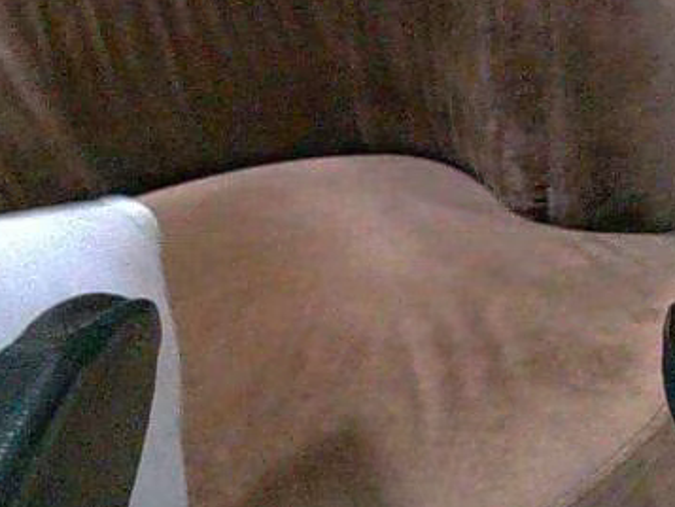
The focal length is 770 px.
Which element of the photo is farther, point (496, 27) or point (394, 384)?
point (496, 27)

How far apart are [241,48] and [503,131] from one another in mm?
316

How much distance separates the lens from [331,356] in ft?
1.38

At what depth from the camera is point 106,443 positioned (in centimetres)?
8.2

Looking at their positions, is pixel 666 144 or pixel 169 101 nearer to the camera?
pixel 666 144

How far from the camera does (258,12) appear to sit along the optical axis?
2.300 feet

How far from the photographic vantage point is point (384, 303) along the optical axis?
452mm

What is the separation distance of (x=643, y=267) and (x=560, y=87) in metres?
0.12

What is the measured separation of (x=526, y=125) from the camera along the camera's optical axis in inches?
18.85

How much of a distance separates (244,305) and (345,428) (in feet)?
0.42

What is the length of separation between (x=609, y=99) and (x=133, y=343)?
402 millimetres

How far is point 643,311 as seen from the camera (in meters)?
0.42

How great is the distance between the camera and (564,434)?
37.3 centimetres

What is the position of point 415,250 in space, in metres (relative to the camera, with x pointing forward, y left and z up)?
(0.504, -0.050, 0.002)

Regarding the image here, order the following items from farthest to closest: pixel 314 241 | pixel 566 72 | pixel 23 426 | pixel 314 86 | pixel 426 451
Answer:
pixel 314 86 > pixel 314 241 > pixel 566 72 > pixel 426 451 > pixel 23 426

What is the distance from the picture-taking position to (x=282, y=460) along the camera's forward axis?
378 millimetres

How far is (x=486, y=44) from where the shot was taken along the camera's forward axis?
481mm

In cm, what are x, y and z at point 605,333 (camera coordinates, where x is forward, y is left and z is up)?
(41.2, -14.4, -4.3)

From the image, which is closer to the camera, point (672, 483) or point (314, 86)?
point (672, 483)

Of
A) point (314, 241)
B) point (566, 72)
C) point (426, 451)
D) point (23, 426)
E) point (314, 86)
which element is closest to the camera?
point (23, 426)

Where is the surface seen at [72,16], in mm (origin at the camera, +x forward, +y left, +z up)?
(753, 258, 231)

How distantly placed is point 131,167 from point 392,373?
0.48m

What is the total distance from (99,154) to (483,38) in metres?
0.46
